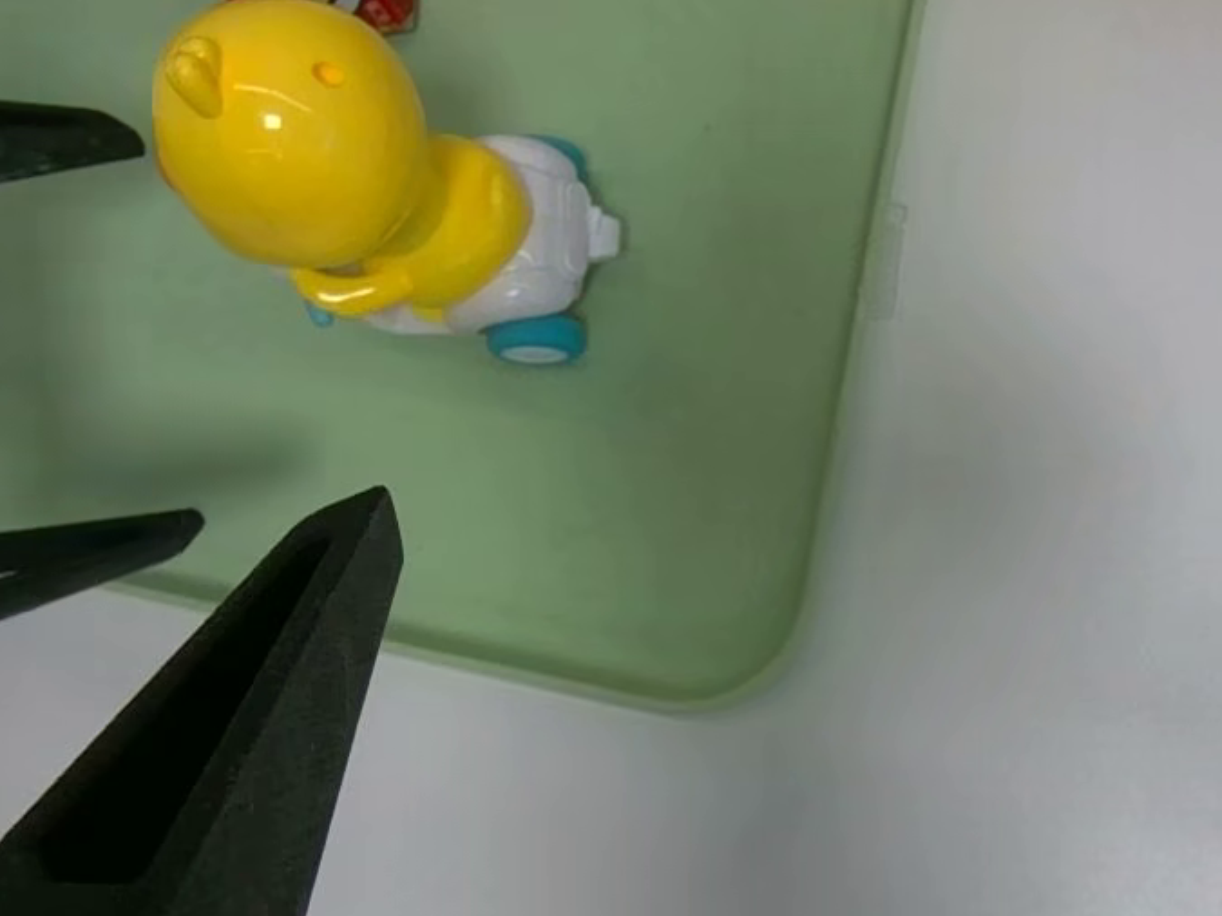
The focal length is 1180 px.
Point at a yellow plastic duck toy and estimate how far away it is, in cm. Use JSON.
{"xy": [437, 230], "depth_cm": 27.6}
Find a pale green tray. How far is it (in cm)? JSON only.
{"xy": [91, 366], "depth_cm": 36.5}
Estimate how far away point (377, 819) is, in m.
0.331
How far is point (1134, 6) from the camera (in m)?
0.298
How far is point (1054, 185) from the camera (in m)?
0.300
